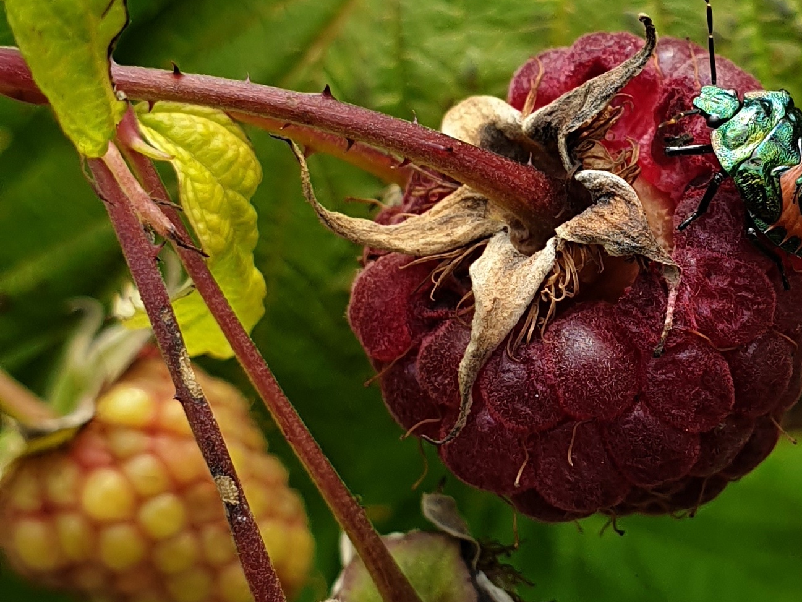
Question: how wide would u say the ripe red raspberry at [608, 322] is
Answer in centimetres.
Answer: 2.2 cm.

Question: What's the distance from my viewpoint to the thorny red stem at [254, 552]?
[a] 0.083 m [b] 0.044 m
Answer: a

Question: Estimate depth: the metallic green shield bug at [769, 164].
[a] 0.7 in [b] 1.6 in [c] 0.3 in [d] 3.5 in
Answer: d

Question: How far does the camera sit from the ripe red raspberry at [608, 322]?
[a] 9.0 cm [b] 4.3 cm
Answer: a

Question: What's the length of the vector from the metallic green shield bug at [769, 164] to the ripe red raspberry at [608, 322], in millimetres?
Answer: 10 mm.

